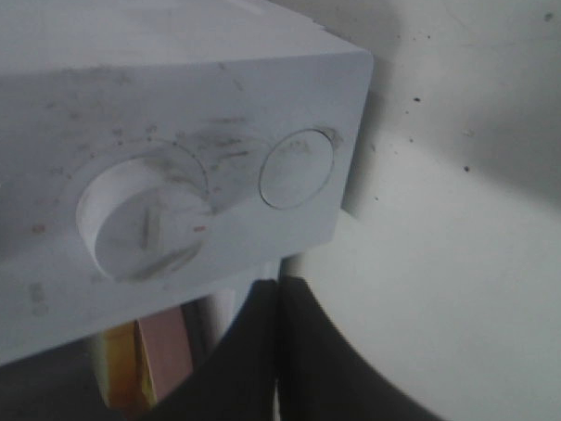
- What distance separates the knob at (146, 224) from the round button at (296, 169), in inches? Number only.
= 2.6
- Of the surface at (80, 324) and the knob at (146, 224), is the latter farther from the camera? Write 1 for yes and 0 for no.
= 0
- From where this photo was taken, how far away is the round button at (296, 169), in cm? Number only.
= 17.8
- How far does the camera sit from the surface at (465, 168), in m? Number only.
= 0.171
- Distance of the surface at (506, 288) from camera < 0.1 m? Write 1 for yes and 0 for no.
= 0
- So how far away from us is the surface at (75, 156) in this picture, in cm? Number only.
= 12.8
